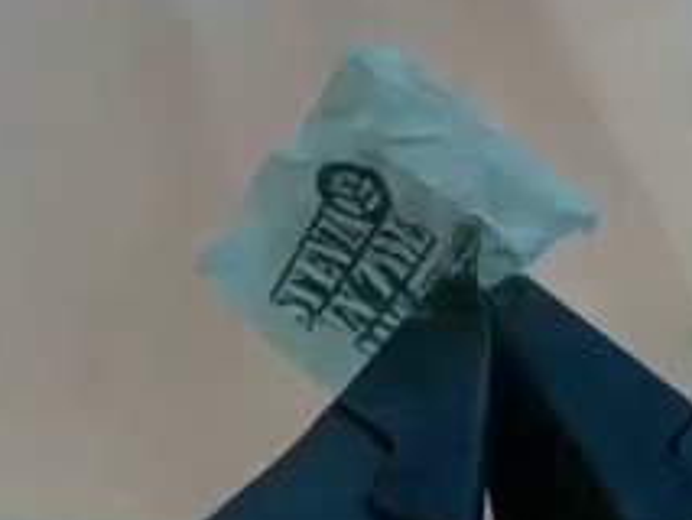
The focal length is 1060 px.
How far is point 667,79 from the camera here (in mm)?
404

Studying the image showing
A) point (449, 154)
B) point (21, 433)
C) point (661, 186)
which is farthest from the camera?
point (661, 186)

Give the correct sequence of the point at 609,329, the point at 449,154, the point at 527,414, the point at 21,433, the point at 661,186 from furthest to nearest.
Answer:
the point at 661,186 > the point at 609,329 > the point at 21,433 > the point at 449,154 > the point at 527,414

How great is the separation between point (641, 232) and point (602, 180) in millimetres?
22

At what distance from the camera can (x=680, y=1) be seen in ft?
1.427

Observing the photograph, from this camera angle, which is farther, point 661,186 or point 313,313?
point 661,186

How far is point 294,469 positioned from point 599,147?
321 millimetres

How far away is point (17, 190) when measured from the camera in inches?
11.43

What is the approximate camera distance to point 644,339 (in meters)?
0.331

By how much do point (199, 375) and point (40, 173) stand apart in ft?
0.242

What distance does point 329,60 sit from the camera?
0.352 metres

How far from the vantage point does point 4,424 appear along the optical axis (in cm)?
25.6

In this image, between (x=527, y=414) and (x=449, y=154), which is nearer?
(x=527, y=414)

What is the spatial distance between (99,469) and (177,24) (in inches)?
5.92

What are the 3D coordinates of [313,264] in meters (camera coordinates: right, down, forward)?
(-0.004, 0.000, 0.117)

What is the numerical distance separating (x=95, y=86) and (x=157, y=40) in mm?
29

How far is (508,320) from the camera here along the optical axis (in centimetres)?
9.5

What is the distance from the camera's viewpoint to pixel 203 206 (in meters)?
0.307

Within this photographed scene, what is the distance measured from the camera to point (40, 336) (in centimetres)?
27.1

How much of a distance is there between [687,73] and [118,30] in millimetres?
223

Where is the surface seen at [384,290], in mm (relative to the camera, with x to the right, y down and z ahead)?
(4, 3, 114)

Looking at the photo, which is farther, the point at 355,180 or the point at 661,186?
the point at 661,186

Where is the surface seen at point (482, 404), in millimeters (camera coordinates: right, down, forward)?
(10, 11, 80)
